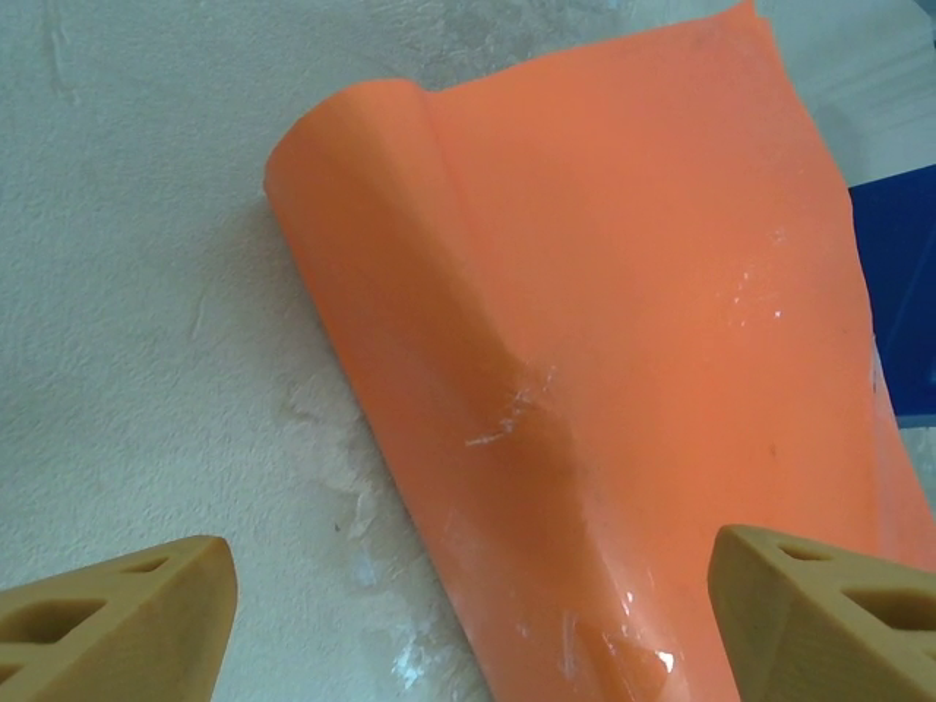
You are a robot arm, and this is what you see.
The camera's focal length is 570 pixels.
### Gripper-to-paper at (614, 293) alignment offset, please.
The offset is 1.3 in right and 1.1 in up.

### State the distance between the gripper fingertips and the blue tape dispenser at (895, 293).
About 13.9 in.

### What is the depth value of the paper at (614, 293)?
Roughly 4.9 in from the viewpoint.

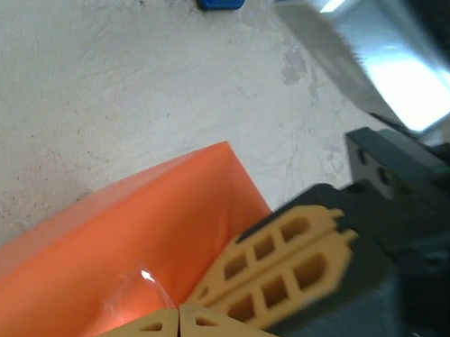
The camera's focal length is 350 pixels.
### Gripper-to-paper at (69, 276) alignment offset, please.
The offset is 1.2 in left and 0.2 in up.

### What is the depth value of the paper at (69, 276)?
Roughly 4.0 in from the viewpoint.

